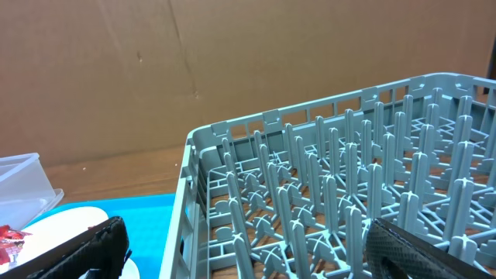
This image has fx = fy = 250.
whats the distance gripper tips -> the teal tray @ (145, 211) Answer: That's about 381 millimetres.
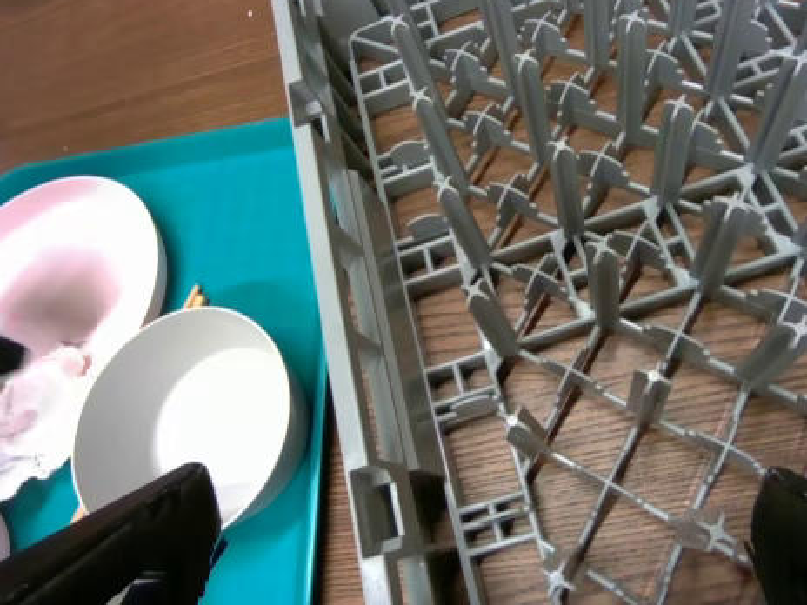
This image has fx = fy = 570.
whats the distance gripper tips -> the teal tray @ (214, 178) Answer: That's about 374 millimetres.
